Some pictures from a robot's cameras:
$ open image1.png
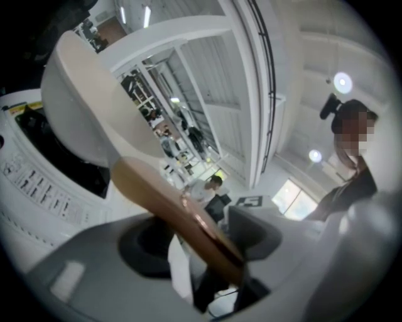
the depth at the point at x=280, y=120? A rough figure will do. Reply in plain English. The point at x=280, y=120 has a depth from the camera of 2.9 metres.
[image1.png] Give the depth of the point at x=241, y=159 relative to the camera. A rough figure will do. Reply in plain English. The camera is separated from the point at x=241, y=159 by 3.2 metres.
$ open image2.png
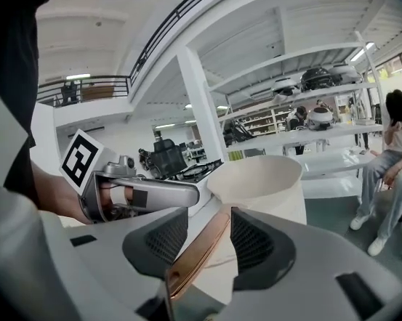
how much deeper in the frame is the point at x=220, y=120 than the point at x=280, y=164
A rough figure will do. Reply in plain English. The depth of the point at x=220, y=120 exceeds that of the point at x=280, y=164 by 1.0 metres.
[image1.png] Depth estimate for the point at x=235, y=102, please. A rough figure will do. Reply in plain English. Looking through the camera, the point at x=235, y=102 is about 1.9 metres away.
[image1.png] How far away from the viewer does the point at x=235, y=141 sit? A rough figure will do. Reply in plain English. From the lens, the point at x=235, y=141 is about 3.0 metres away.
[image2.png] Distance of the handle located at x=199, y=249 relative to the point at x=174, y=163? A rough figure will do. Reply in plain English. distance from the point at x=174, y=163 to the handle located at x=199, y=249 is roughly 1.6 metres
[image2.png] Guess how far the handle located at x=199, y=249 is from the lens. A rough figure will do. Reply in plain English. The distance from the camera to the handle located at x=199, y=249 is 0.1 metres.
